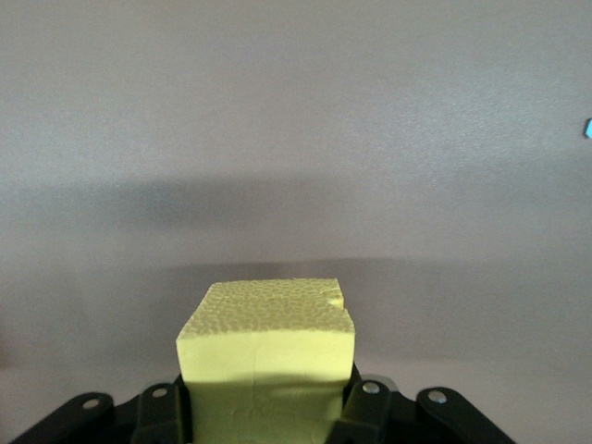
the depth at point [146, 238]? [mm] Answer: 233mm.
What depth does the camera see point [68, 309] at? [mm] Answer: 244mm.
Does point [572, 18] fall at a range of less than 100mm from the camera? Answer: No.
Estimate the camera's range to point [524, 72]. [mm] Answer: 203mm.
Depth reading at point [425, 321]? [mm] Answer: 229mm.
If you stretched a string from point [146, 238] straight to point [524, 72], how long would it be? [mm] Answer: 249mm.
